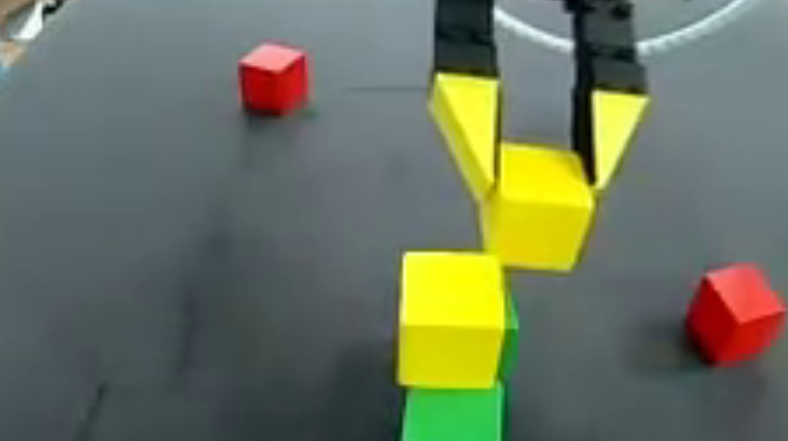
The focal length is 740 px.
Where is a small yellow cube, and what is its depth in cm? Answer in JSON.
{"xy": [544, 201], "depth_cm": 22.6}
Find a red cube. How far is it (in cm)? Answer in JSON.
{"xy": [737, 313], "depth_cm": 28.5}
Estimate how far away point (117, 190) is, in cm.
39.6
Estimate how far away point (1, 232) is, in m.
0.374
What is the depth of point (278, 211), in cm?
38.2
